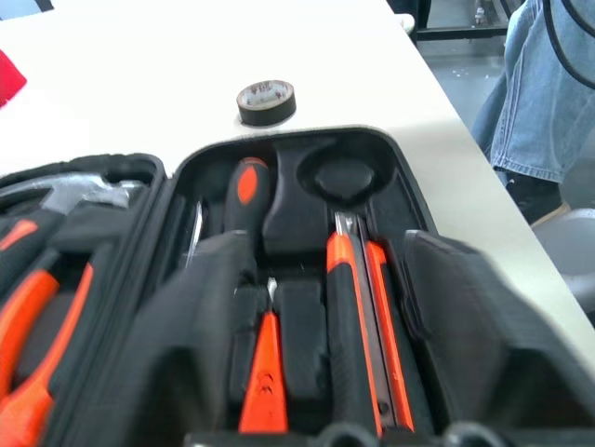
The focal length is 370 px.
In this image, the depth of the spot at pixel (231, 122) is roughly 11in.
Looking at the spot at pixel (23, 315) and the spot at pixel (58, 174), the one further back is the spot at pixel (58, 174).
The actual distance between the spot at pixel (471, 316) and the spot at pixel (166, 209) is close to 7in.
For the spot at pixel (45, 410) versus the spot at pixel (113, 409), the deeper object is the spot at pixel (45, 410).
The distance of the spot at pixel (231, 122) from the spot at pixel (58, 174) is about 5in.
